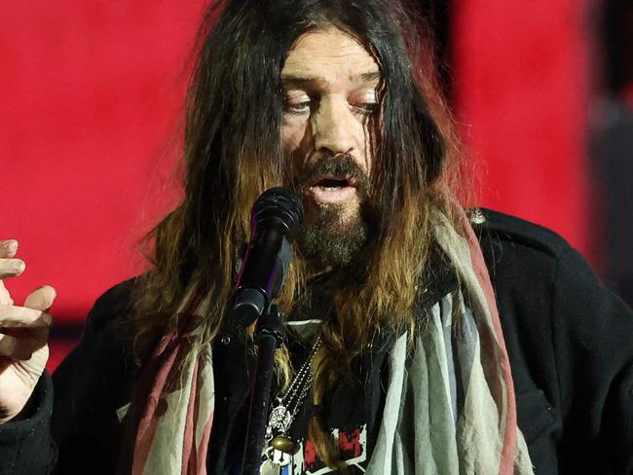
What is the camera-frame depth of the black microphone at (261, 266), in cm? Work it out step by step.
Edges: (282, 187), (250, 325)
Physical size across the view ≈ 13.3 cm
Apparent size = √((282 - 250)² + (325 - 187)²) = 142 px
Focal length ≈ 6890 px
Depth = focal length · physical size / apparent size = 6890 · 13.3 / 142 = 645.3 cm
